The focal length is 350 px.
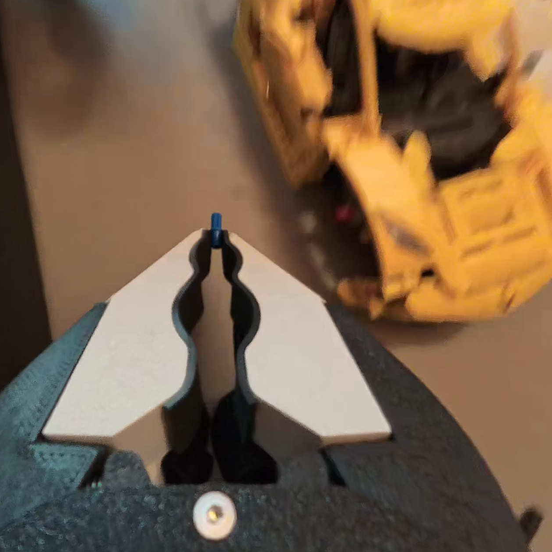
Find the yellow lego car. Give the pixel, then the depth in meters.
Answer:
[437, 147], 0.172 meters

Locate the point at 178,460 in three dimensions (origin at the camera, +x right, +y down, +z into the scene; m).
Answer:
(-0.042, 0.076, 0.143)

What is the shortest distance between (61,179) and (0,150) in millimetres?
28

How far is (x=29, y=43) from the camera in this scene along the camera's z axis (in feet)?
0.57

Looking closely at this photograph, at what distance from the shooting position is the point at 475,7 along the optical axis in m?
0.16

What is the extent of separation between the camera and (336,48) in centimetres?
18.5

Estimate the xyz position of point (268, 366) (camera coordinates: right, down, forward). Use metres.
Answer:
(-0.002, 0.020, 0.078)

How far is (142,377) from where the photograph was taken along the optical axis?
7.1cm

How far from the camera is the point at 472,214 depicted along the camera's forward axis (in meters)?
0.17

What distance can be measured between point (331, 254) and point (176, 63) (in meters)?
0.14

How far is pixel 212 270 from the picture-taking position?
0.17 meters

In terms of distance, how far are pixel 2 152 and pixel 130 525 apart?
175 millimetres

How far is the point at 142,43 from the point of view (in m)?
0.20

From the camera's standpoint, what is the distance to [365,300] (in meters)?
0.17

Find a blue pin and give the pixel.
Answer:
(216, 227)

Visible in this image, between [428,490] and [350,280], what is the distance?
0.419 feet
